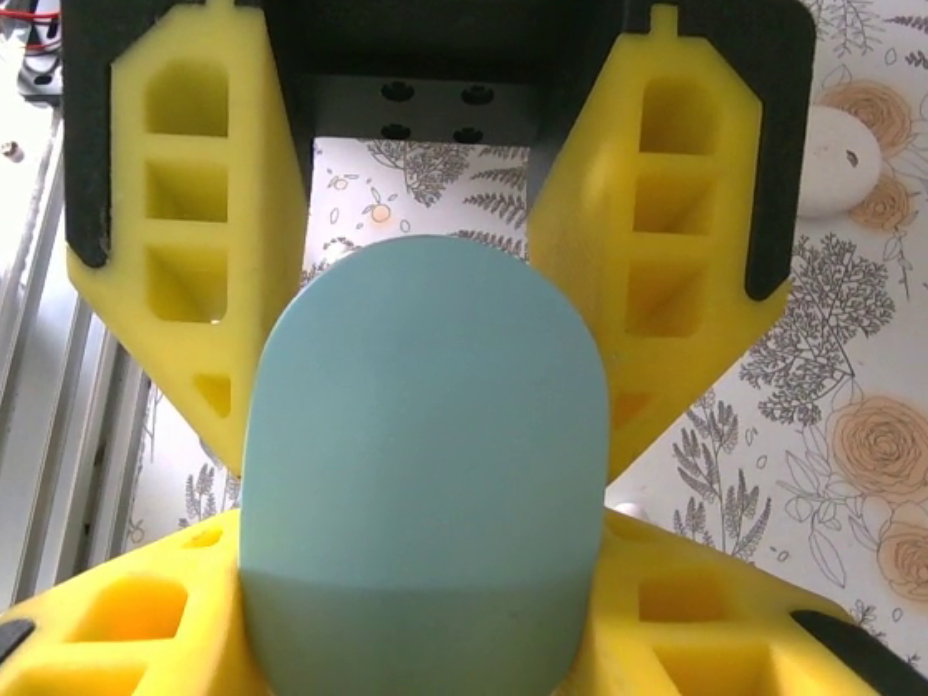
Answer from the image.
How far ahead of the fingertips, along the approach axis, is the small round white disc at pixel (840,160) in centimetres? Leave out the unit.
19.3
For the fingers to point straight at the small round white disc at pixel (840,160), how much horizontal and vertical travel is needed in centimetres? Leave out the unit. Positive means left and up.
-18.2, 1.1
